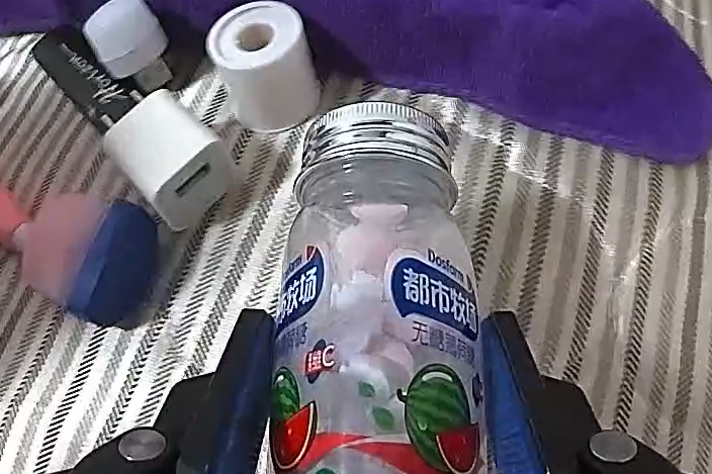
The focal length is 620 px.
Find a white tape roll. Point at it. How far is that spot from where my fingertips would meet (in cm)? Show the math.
Where the fingertips would meet: pixel (382, 340), depth ≈ 12.9 cm
White tape roll: pixel (255, 44), depth ≈ 18.5 cm
Ahead = object depth - fingertip depth = 18.5 - 12.9 = 5.6 cm
Right of the fingertips ≈ -3.8 cm
Down from the fingertips ≈ -7.5 cm
Straight-line distance = √(ahead² + right² + down²) = √(5.6² + (-3.8)² + (-7.5)²) = 10.1 cm
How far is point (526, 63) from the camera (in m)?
0.171
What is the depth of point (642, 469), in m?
0.068
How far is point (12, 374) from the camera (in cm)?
15.5
